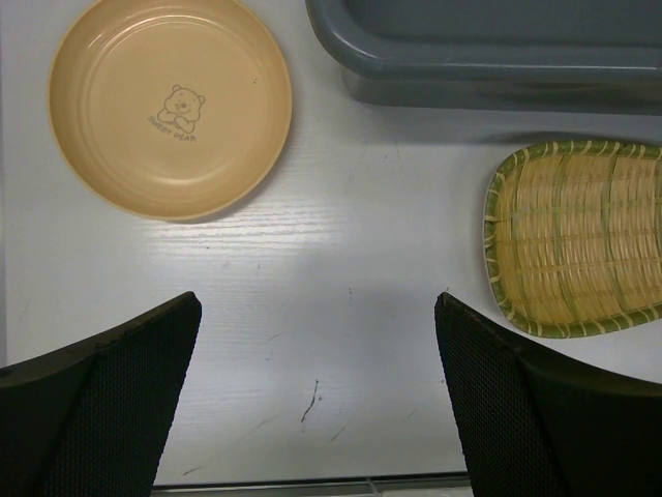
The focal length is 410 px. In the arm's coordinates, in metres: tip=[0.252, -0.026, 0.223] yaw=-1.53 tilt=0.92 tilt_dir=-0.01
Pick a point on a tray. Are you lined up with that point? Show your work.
Tray: at (564, 54)
Where the gripper would land if lowered vertically: (308, 279)
Offset right in the picture ≈ 0.137 m
Offset up in the picture ≈ 0.130 m
Picture right, in the arm's axes = (cos(yaw), sin(yaw)) = (cos(-1.53), sin(-1.53)) = (0.041, -0.999)
Picture up, in the arm's axes = (-sin(yaw), cos(yaw)) = (0.999, 0.041)
Move = offset right × picture right + offset up × picture up = 0.137 × (0.041, -0.999) + 0.130 × (0.999, 0.041) = (0.135, -0.132) m
Target = tip + move = (0.252, -0.026) + (0.135, -0.132) = (0.387, -0.158) m
Length of the move = √(0.135² + (-0.132)²) = 0.189 m
Lined up (within 0.02 m)? 0.189 ≥ 0.02, so no
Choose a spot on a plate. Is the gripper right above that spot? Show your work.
Plate: at (171, 90)
Where the gripper would land if lowered vertically: (308, 279)
Offset right in the picture ≈ -0.120 m
Offset up in the picture ≈ 0.161 m
Picture right, in the arm's axes = (cos(yaw), sin(yaw)) = (cos(-1.53), sin(-1.53)) = (0.041, -0.999)
Picture up, in the arm's axes = (-sin(yaw), cos(yaw)) = (0.999, 0.041)
Move = offset right × picture right + offset up × picture up = -0.120 × (0.041, -0.999) + 0.161 × (0.999, 0.041) = (0.156, 0.126) m
Target = tip + move = (0.252, -0.026) + (0.156, 0.126) = (0.408, 0.100) m
Length of the move = √(0.156² + 0.126²) = 0.201 m
Lined up (within 0.02 m)? 0.201 ≥ 0.02, so no
